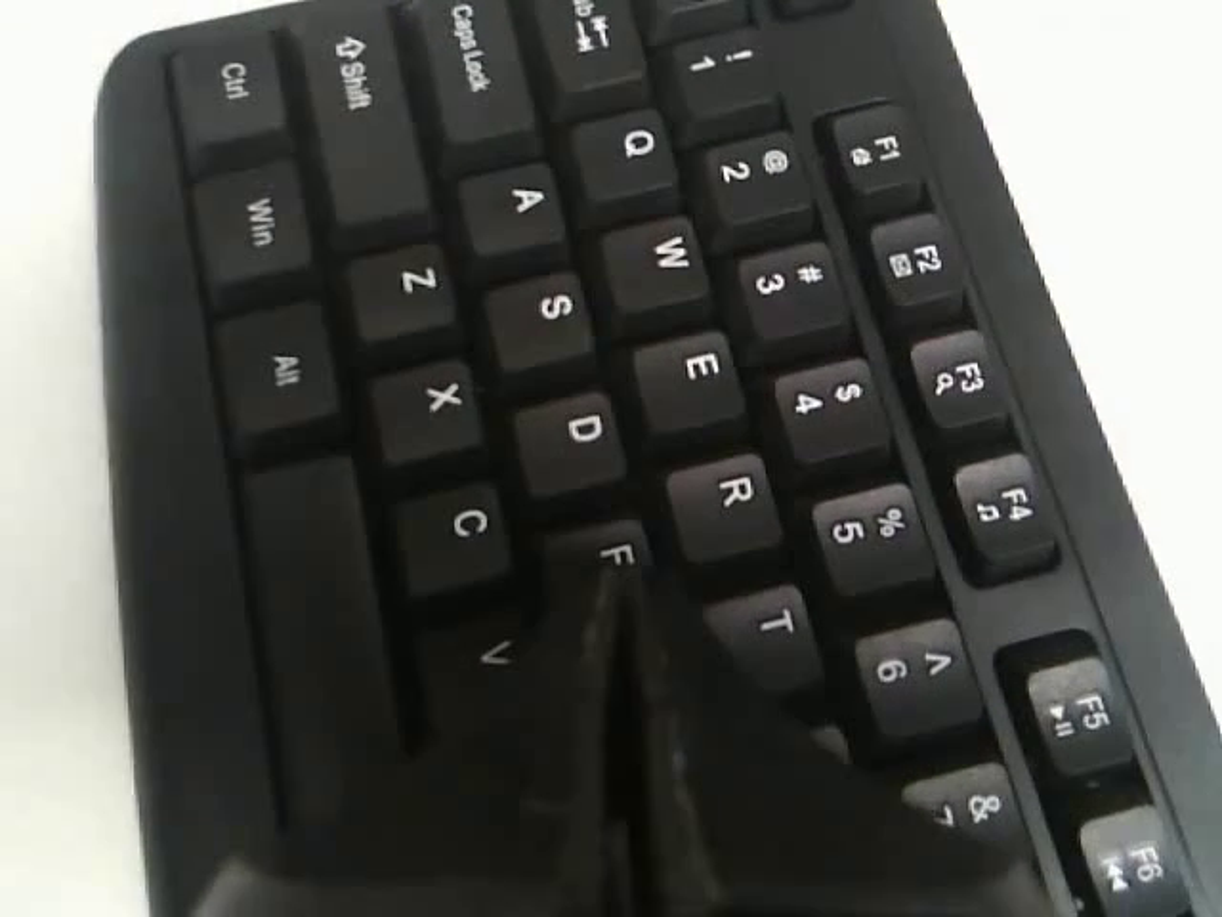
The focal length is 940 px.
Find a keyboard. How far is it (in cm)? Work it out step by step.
Position in the image: (493, 295)
Edges: (113, 458), (1110, 458)
Apparent size = 1110 − 113 = 997 px
Physical size ≈ 14.6 cm
Depth = focal length × physical size ÷ apparent size = 940 × 14.6 ÷ 997 = 13.8 cm
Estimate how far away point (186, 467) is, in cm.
13.8
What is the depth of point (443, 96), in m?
0.149
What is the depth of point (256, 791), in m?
0.126
